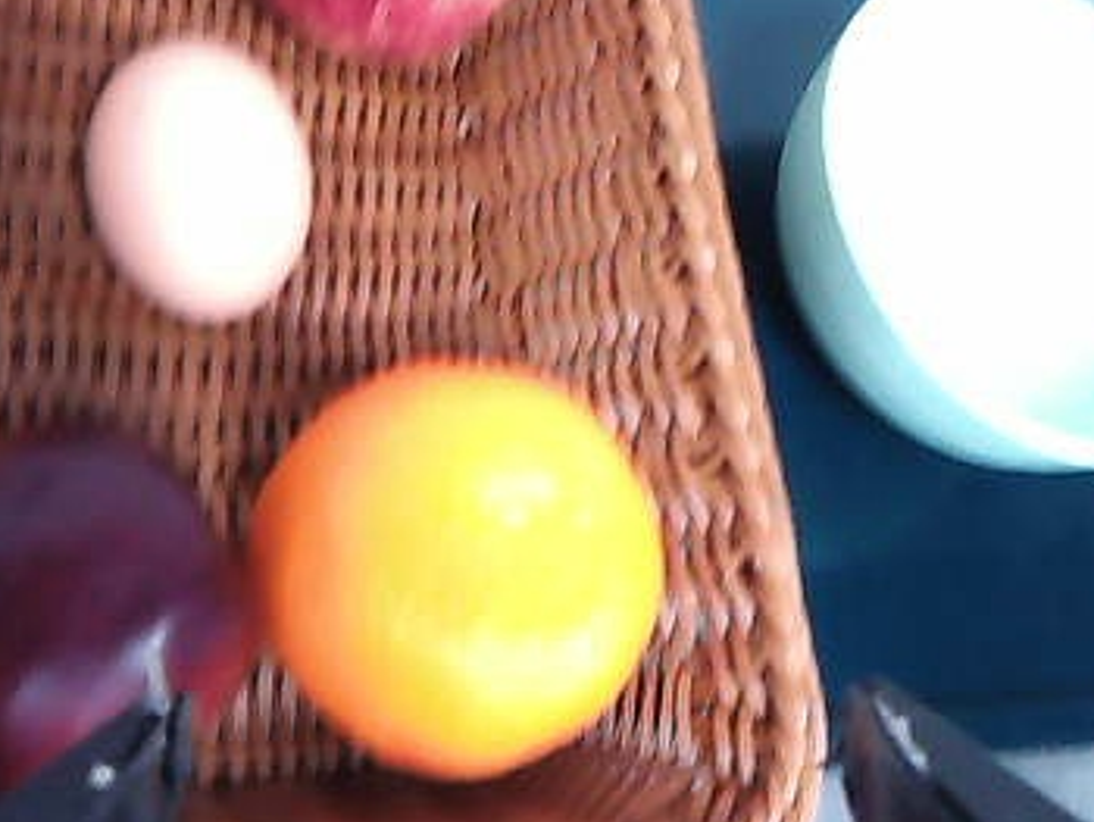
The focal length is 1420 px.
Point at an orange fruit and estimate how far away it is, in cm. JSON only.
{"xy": [451, 545], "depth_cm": 24.3}
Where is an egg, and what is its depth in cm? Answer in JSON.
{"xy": [195, 139], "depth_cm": 27.1}
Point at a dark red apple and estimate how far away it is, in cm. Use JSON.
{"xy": [7, 607], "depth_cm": 20.9}
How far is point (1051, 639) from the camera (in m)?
0.394
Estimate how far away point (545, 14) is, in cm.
33.9
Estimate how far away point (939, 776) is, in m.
0.107
